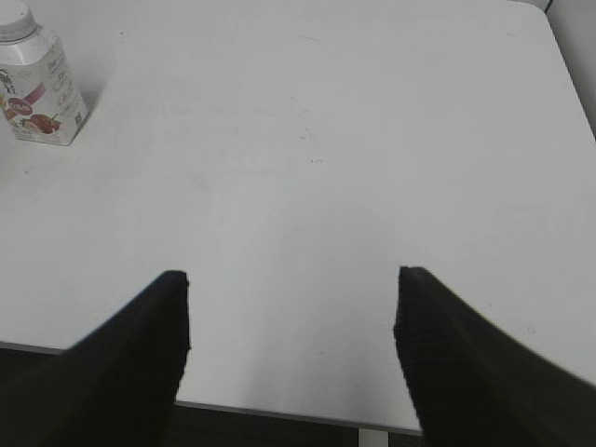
Pixel (51, 382) is how far from the camera?
(a) 14.2cm (b) 7.1cm
Answer: b
Pixel (270, 101) is how far from the camera?
(a) 50.1cm (b) 11.2cm (c) 23.6cm
Answer: a
Pixel (345, 97) is how far from the camera?
(a) 51.3cm (b) 34.5cm (c) 76.1cm (d) 113.0cm
Answer: a
Pixel (349, 426) is how far from the camera?
(a) 123.5cm (b) 64.0cm (c) 33.2cm
Answer: c
Pixel (71, 313) is how far from the camera?
(a) 69.8cm (b) 34.6cm
Answer: b
Pixel (117, 394) is how far from the camera?
(a) 15.9cm (b) 7.5cm (c) 34.0cm (d) 72.6cm
Answer: b
